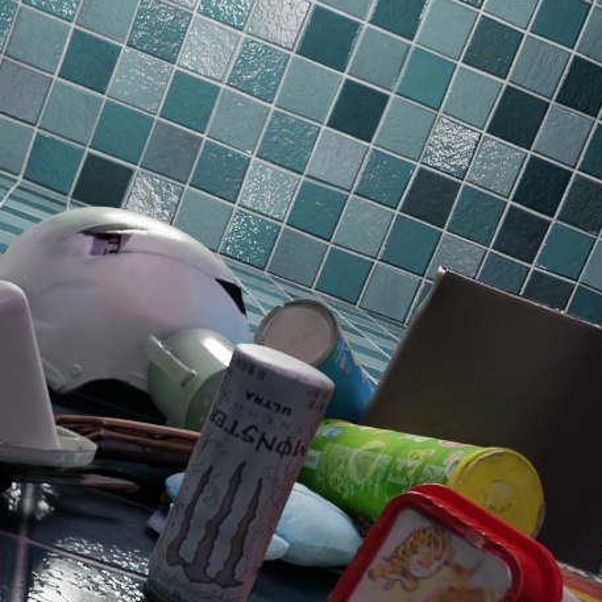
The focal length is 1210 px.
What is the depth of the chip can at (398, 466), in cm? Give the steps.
Opposite edges: (304, 463), (545, 503)
Physical size across the line of sight ≈ 16.7 cm
Apparent size = √((545 − 304)² + (503 − 463)²) = 244 px
Distance from the camera = focal length × physical size / apparent size = 1210 × 16.7 / 244 = 82.8 cm
